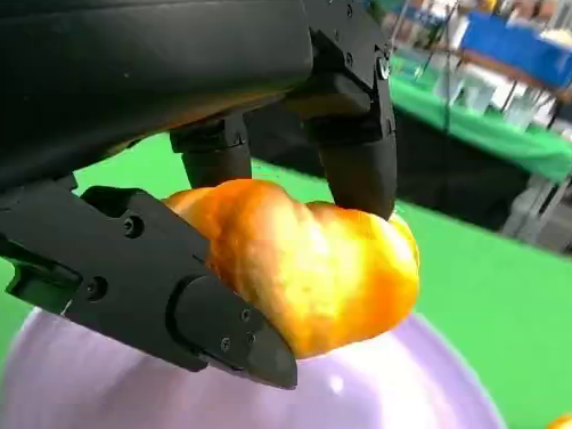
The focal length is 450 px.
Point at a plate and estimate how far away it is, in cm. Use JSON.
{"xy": [392, 405], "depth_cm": 21.1}
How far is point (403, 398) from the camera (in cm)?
21.6
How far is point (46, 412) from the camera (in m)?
0.14
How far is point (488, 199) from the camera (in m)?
0.88
